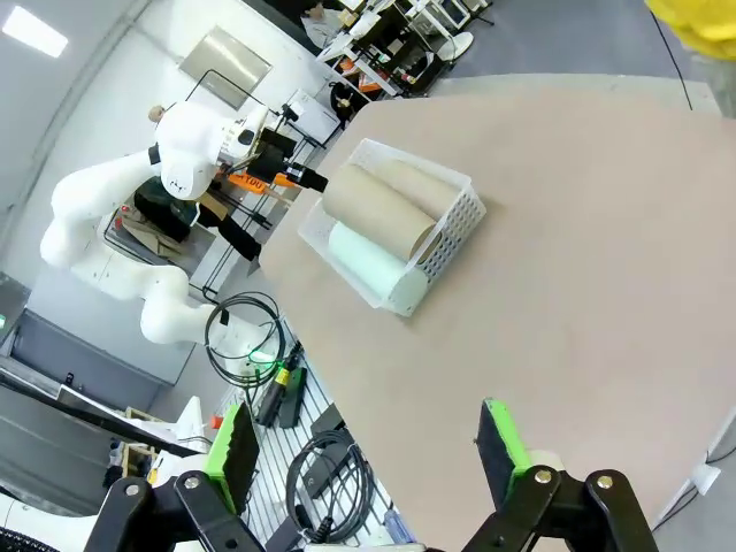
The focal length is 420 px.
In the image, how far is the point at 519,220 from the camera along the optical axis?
0.520 metres

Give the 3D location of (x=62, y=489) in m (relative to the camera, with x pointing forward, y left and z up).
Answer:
(2.235, 2.280, -1.474)

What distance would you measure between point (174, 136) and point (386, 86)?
9.227 ft

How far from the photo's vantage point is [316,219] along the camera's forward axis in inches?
29.42

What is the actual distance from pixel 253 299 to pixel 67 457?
2.839 meters

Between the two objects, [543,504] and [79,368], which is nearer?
[543,504]

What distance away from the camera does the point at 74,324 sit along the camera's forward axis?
3.912 meters

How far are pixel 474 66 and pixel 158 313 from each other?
8.899 ft

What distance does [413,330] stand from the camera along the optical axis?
57.8cm

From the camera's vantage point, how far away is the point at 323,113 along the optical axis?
13.209 ft

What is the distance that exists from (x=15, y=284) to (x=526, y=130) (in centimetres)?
512.7

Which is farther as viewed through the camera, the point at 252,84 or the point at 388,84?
the point at 252,84

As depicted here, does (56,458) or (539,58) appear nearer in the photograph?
(539,58)

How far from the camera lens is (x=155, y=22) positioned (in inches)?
126.25

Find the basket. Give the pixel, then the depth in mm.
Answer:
(458, 224), 552 mm

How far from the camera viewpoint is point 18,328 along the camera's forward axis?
362.5cm

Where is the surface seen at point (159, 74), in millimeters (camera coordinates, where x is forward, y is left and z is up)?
(3438, 2124, 2177)

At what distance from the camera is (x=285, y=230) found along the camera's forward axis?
116.3 centimetres
